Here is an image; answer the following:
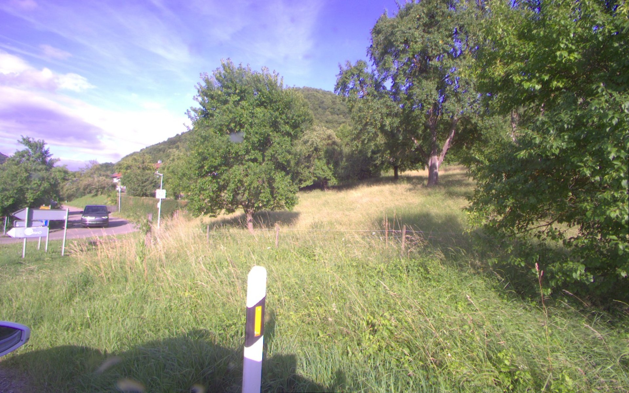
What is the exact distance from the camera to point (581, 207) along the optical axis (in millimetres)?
5021

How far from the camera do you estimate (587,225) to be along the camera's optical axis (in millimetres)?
4691

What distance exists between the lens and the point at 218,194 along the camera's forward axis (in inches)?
640

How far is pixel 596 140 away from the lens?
11.0 feet

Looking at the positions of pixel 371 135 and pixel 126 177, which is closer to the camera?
pixel 371 135

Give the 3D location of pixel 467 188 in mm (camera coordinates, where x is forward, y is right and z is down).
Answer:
(21687, 10321, -902)

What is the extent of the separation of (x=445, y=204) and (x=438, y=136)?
46.4 ft

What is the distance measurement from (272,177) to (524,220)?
1009 cm

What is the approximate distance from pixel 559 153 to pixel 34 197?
94.5 ft

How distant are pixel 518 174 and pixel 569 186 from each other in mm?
754

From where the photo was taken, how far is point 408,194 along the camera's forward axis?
23.0m

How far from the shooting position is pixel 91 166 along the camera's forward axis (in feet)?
237

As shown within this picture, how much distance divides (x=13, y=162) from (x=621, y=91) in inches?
1224

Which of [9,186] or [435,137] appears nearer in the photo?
[9,186]

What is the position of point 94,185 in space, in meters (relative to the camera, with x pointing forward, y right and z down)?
(62.58, -42.98, -3.23)

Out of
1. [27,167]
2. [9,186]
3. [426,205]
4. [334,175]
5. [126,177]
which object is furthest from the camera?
[126,177]

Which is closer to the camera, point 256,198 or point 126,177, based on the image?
point 256,198

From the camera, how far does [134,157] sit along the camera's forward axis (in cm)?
6389

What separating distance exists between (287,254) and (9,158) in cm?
2572

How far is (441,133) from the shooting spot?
97.5 feet

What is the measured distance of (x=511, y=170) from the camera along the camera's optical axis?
460 cm

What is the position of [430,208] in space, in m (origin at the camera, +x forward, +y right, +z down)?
(16.74, 6.05, 0.31)

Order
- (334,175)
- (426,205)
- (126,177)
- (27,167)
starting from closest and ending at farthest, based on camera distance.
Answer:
(426,205)
(27,167)
(334,175)
(126,177)
